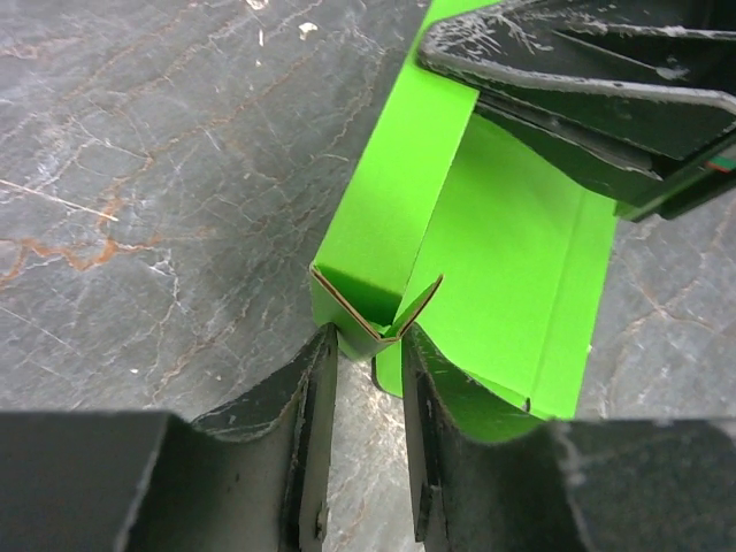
### Of the point at column 541, row 398 and the point at column 354, row 519, which has the smaller depth?
the point at column 354, row 519

### What's farther from the viewpoint: the point at column 110, row 182 or the box at pixel column 506, row 265?
the box at pixel column 506, row 265

### Work out how far the box at pixel column 506, row 265 is from the point at column 110, row 182. A rough figure will do.
172mm

### distance from the point at column 294, row 44 to the point at column 541, row 398? A rough figure will do.
198mm

### Which is further off, the point at column 109, row 67 or the point at column 607, row 361?
the point at column 607, row 361

### Looking at this photo, what's the depth of the point at column 294, row 44? A rough figure will do.
205mm

### how far is the point at column 354, row 519 from the point at column 109, row 280 in real life
A rough figure will do.
129mm

